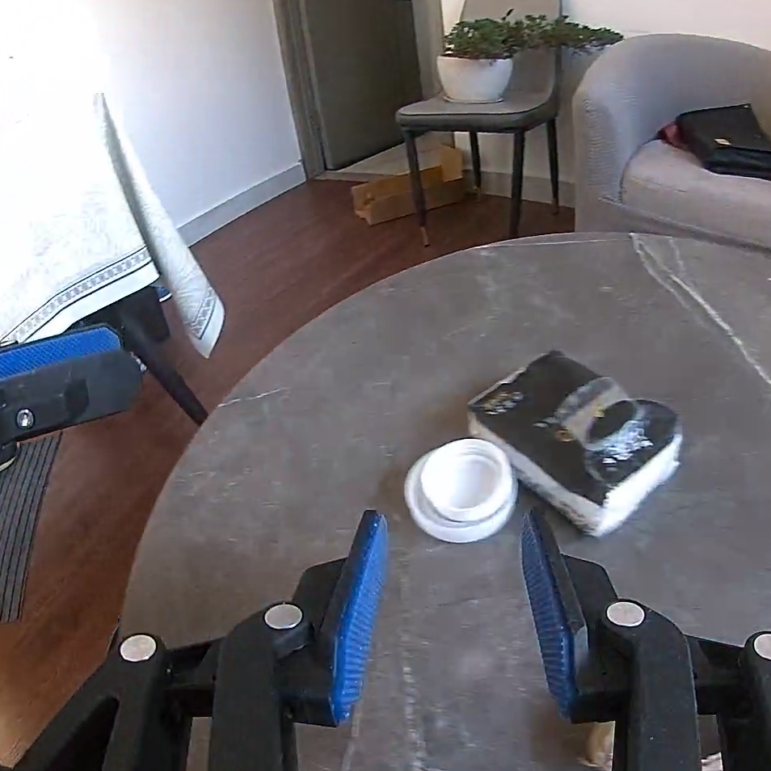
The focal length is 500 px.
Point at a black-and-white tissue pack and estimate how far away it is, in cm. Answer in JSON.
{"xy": [576, 450], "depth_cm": 17.2}
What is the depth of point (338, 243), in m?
1.61
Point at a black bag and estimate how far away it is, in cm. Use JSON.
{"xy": [738, 143], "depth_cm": 92.0}
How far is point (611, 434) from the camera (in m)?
0.17
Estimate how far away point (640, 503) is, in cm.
18.1
